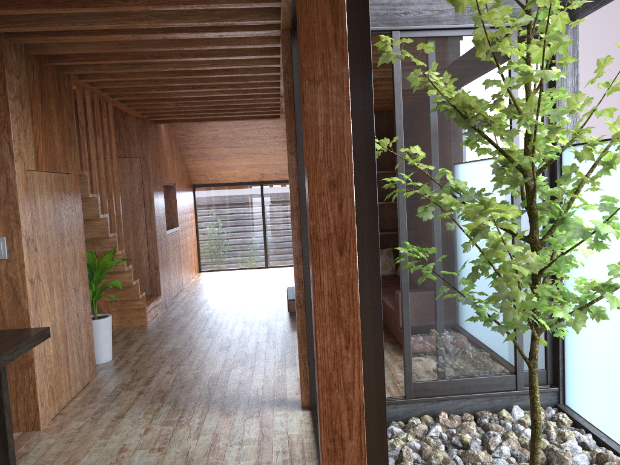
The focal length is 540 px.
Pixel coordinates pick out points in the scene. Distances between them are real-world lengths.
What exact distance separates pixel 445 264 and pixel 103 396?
8.17ft

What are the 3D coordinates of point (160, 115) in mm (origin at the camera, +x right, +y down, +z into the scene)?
(-1882, -1424, 6390)

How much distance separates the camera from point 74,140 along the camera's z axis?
13.2ft

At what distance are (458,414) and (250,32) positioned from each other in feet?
8.79

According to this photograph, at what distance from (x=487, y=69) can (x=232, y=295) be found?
4.86 meters

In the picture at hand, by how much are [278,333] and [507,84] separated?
11.6ft

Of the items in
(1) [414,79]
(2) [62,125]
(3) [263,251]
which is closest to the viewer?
(1) [414,79]

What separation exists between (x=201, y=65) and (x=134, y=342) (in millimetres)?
2685

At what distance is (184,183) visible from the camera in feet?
28.3

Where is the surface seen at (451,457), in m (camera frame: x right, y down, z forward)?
(0.72, 1.20, 2.91)

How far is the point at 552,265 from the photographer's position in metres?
2.49

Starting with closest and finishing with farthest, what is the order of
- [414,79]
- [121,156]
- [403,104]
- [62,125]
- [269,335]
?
[414,79] → [403,104] → [62,125] → [269,335] → [121,156]

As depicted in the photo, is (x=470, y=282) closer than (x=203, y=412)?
Yes

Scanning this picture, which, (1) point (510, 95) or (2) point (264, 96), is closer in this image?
(1) point (510, 95)

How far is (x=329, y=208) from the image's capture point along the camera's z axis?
1154 mm

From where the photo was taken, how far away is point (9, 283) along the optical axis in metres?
3.13

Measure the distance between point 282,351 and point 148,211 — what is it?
9.38 ft

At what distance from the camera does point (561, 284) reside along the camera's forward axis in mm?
2398

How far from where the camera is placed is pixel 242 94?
202 inches

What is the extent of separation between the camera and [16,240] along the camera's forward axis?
10.2ft

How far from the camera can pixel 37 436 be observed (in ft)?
10.3

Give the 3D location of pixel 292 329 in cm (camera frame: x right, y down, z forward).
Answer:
(-26, 92, 526)

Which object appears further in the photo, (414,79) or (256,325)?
(256,325)
